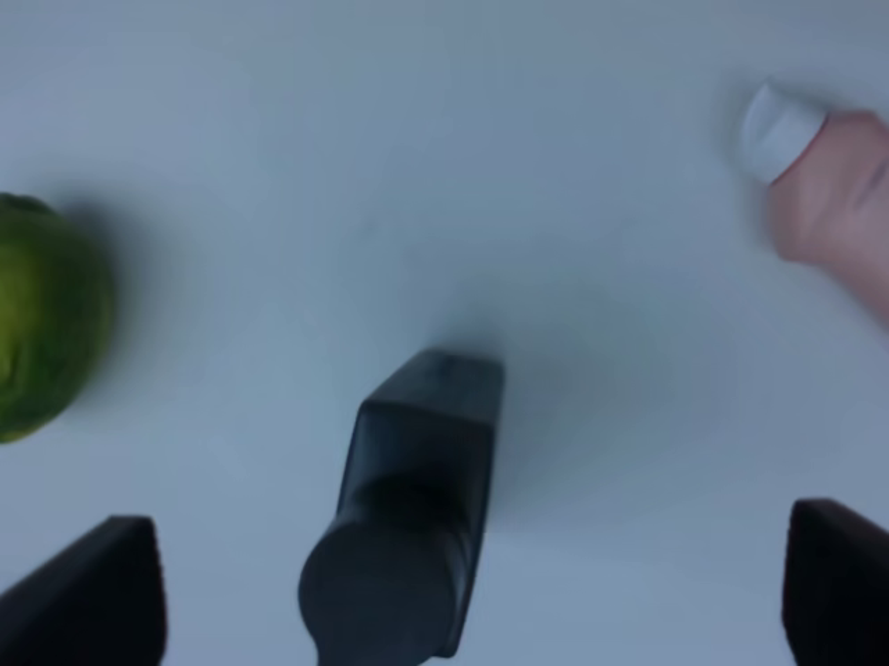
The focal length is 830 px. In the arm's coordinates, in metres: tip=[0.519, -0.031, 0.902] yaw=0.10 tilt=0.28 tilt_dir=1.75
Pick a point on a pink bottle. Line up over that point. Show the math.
Pink bottle: at (823, 160)
Where the gripper would land: (470, 422)
Gap right in the picture ≈ 0.110 m
Gap up in the picture ≈ 0.069 m
Picture right, in the arm's axes = (cos(yaw), sin(yaw)) = (cos(0.10), sin(0.10)) = (0.995, 0.100)
Picture up, in the arm's axes = (-sin(yaw), cos(yaw)) = (-0.100, 0.995)
Move = gap right · picture right + gap up · picture up = 0.110 · (0.995, 0.100) + 0.069 · (-0.100, 0.995) = (0.103, 0.080) m
Goal = tip + move = (0.519, -0.031) + (0.103, 0.080) = (0.622, 0.049) m
Distance to move = √(0.103² + 0.080²) = 0.130 m
Lined up already (within 0.02 m)? 0.130 ≥ 0.02, so no
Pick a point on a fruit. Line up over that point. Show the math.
Fruit: at (57, 304)
Where the gripper would land: (470, 422)
Gap right in the picture ≈ -0.130 m
Gap up in the picture ≈ 0.025 m
Picture right, in the arm's axes = (cos(yaw), sin(yaw)) = (cos(0.10), sin(0.10)) = (0.995, 0.100)
Picture up, in the arm's axes = (-sin(yaw), cos(yaw)) = (-0.100, 0.995)
Move = gap right · picture right + gap up · picture up = -0.130 · (0.995, 0.100) + 0.025 · (-0.100, 0.995) = (-0.132, 0.012) m
Goal = tip + move = (0.519, -0.031) + (-0.132, 0.012) = (0.387, -0.019) m
Distance to move = √((-0.132)² + 0.012²) = 0.133 m
Lined up already (within 0.02 m)? 0.133 ≥ 0.02, so no
